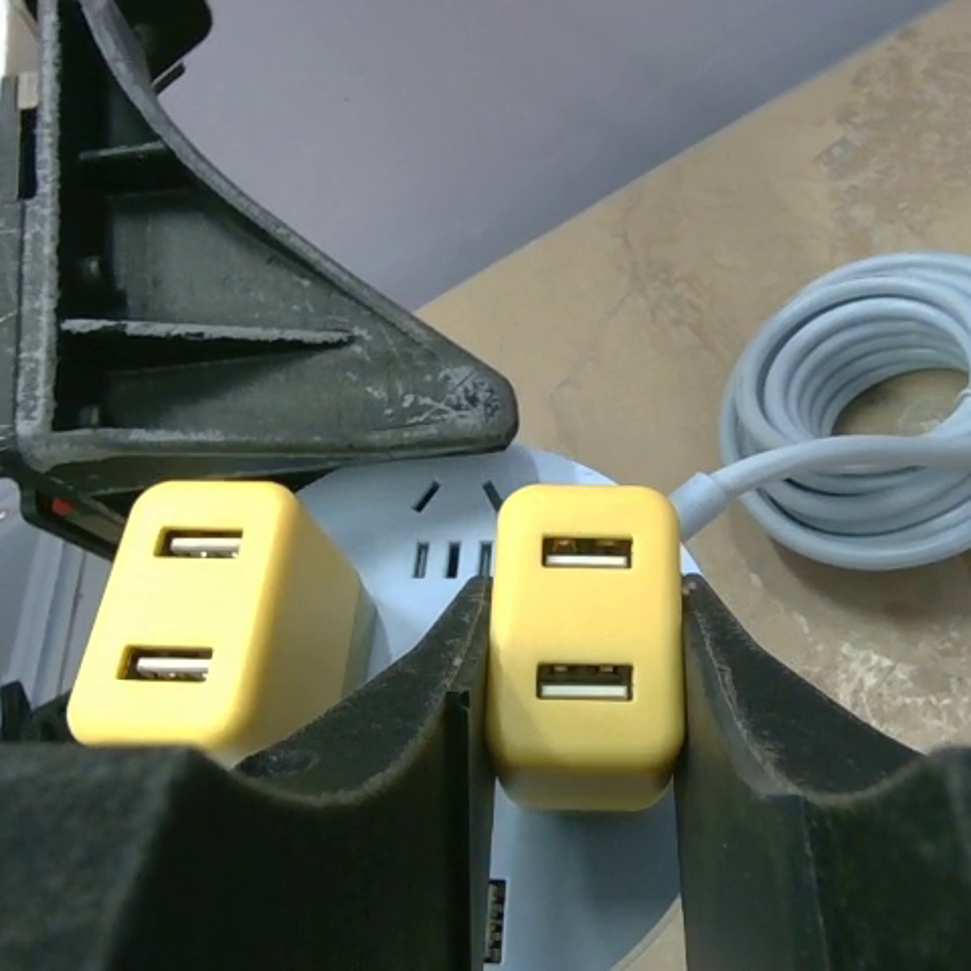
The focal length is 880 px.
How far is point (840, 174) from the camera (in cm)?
37.6
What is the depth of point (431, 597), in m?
0.16
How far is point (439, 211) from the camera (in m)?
0.48
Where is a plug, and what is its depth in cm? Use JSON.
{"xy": [583, 662], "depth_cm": 11.2}
